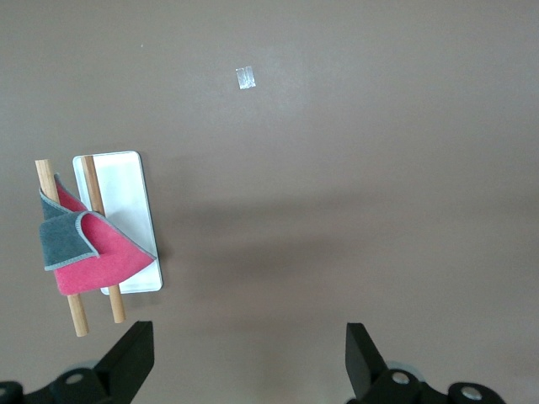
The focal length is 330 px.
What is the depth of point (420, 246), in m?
0.563
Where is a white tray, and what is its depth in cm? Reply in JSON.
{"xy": [120, 177], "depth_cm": 53.4}
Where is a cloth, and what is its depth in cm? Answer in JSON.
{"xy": [88, 252], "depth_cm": 42.2}
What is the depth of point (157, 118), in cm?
52.1
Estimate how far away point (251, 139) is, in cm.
52.7
